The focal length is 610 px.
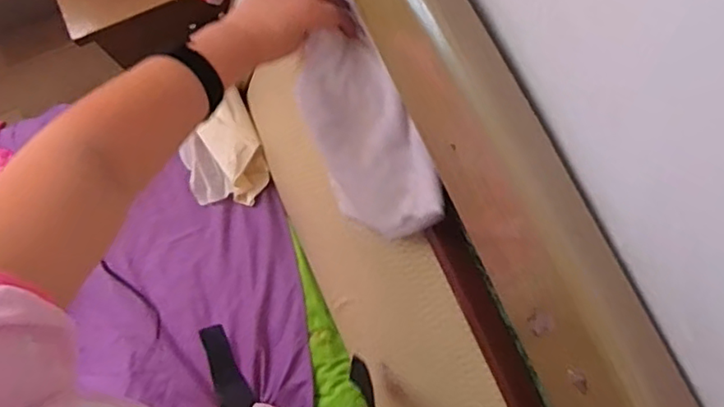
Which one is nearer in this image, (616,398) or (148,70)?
(148,70)

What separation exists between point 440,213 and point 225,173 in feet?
1.478

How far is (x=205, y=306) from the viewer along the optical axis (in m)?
0.969

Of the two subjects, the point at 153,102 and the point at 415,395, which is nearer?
the point at 153,102

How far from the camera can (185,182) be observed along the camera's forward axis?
0.962 meters

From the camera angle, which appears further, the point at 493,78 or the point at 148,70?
the point at 493,78

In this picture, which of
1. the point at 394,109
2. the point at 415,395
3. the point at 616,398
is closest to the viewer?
the point at 616,398

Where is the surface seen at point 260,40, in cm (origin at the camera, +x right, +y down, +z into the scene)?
(-9.0, -14.5, 52.9)

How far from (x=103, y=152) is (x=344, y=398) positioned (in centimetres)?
65.0

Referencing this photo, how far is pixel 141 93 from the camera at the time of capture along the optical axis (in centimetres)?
42.1

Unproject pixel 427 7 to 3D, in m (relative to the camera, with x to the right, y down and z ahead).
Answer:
(0.057, -0.171, 0.522)

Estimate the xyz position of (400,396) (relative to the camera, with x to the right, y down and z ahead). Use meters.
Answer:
(0.044, 0.225, 0.759)

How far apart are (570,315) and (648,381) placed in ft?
0.219

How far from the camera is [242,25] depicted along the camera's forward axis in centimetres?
51.0

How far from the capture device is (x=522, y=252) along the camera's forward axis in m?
0.522

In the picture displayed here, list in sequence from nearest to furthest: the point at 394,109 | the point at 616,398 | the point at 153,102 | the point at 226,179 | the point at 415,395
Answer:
the point at 153,102 < the point at 616,398 < the point at 394,109 < the point at 415,395 < the point at 226,179

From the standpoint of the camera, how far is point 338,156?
0.621 meters

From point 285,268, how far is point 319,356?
0.139 meters

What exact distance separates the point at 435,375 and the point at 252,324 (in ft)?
1.171

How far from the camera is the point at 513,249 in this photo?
529 mm

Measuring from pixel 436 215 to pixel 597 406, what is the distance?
0.654ft

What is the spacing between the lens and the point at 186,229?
96.8 centimetres

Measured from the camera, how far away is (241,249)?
970mm
